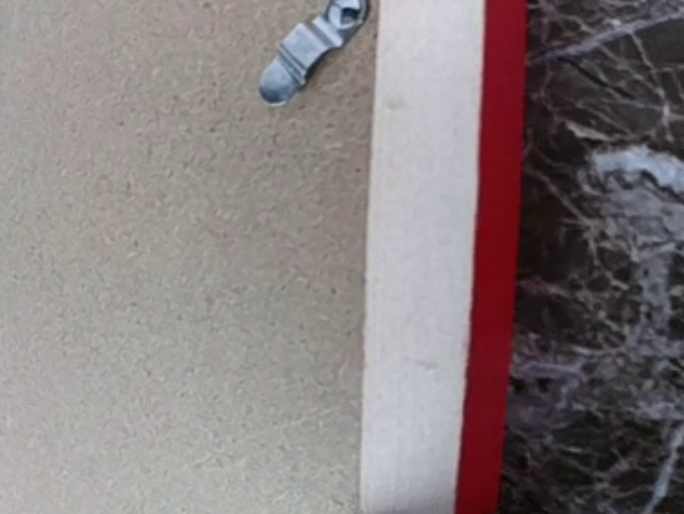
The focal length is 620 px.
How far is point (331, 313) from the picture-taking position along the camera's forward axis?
10.0 centimetres

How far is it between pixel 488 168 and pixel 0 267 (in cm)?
13.4

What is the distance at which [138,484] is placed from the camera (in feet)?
0.419

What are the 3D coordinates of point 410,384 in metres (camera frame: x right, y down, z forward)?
(0.009, 0.017, 0.082)

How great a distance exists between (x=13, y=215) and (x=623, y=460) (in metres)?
0.149

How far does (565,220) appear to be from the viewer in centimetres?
9.0

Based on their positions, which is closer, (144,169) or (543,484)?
(543,484)

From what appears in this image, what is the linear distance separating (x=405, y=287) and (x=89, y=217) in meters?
0.081

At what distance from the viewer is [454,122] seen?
7.8 centimetres

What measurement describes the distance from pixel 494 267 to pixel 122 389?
0.283 ft

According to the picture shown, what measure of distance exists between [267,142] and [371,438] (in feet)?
0.169

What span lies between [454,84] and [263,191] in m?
0.041

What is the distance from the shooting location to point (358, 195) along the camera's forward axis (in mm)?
96

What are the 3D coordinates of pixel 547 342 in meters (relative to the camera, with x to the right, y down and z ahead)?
(0.032, 0.013, 0.092)

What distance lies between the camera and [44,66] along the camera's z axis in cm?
13.9

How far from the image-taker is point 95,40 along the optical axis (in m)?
0.128

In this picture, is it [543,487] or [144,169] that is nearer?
[543,487]

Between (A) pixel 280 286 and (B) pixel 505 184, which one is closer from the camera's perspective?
(B) pixel 505 184

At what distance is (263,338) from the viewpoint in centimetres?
10.7

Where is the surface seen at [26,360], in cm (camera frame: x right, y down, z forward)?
(-8.3, 2.7, 14.8)

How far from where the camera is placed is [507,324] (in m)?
0.087
